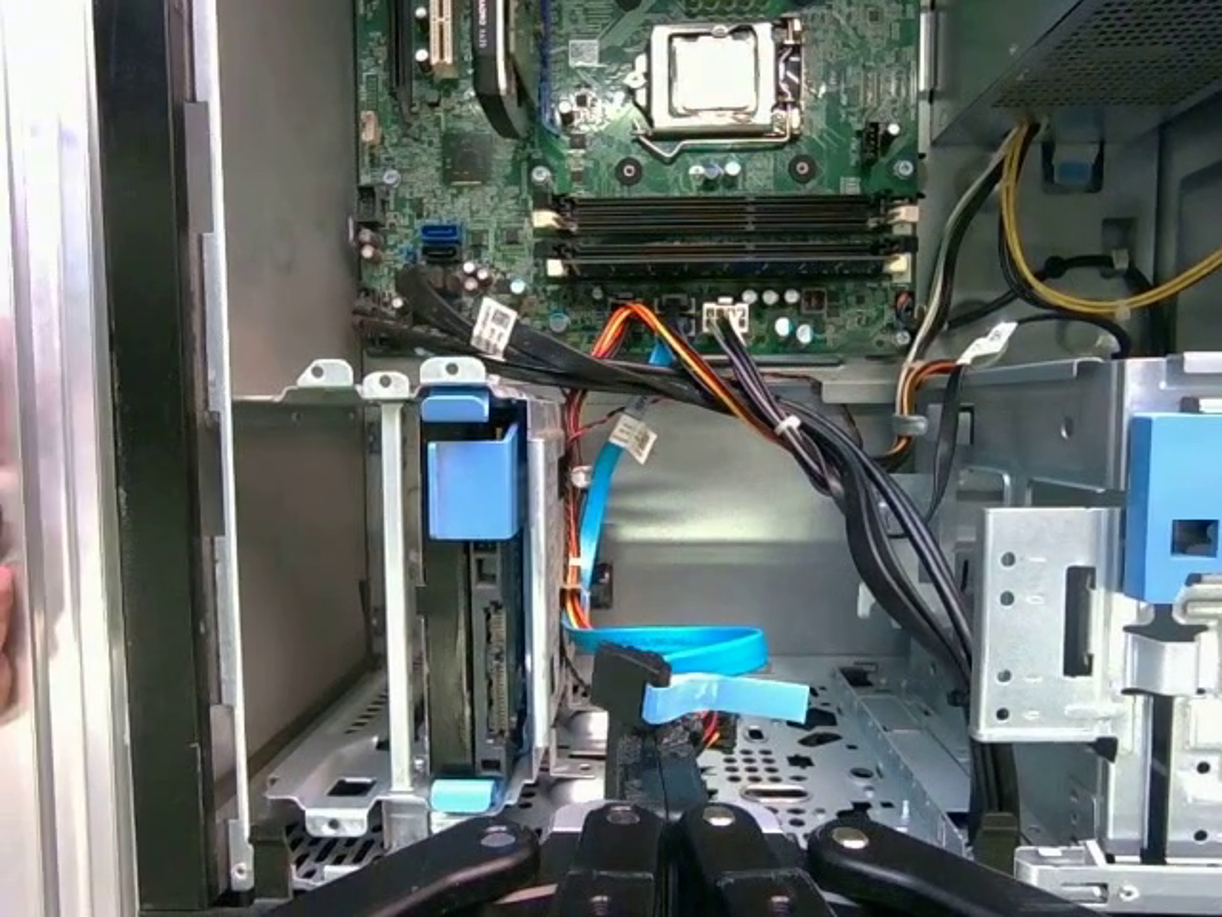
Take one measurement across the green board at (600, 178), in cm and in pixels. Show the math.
Actual size ≈ 24.3 cm
Edges: (359, 178), (915, 178)
Apparent size = 915 - 359 = 556 px
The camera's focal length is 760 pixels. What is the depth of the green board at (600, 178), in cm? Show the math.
Depth = focal length * actual size / apparent size = 760 * 24.3 / 556 = 33.2 cm
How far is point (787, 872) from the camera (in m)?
0.094
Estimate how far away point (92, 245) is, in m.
0.362
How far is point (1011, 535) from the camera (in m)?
0.189
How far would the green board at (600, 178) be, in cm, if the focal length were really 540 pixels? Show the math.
Depth = focal length * actual size / apparent size = 540 * 24.3 / 556 = 23.6 cm
